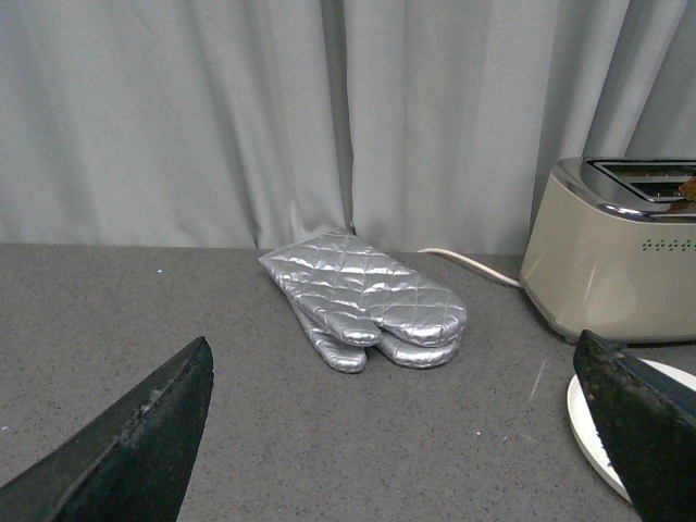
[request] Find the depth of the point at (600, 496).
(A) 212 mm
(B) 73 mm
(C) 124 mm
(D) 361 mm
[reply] D
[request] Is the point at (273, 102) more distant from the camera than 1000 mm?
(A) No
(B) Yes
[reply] A
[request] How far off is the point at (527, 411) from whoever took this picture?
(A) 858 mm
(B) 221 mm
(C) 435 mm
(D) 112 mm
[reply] C
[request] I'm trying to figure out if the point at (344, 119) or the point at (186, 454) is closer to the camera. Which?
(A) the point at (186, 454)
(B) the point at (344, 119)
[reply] A
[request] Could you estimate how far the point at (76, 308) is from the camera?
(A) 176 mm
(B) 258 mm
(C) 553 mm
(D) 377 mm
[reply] C
